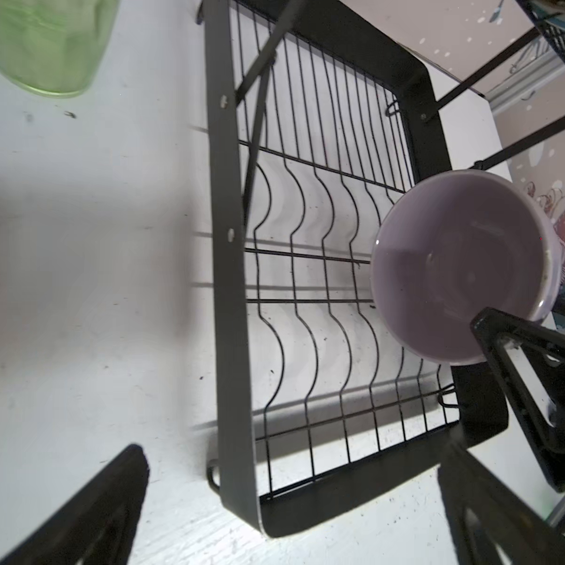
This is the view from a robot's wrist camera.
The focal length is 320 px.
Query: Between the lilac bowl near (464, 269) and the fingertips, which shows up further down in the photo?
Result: the fingertips
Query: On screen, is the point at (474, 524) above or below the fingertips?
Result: below
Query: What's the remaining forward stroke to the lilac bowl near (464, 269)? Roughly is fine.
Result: 0.15 m
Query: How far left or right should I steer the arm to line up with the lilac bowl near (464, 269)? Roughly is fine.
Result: right by 0.13 m
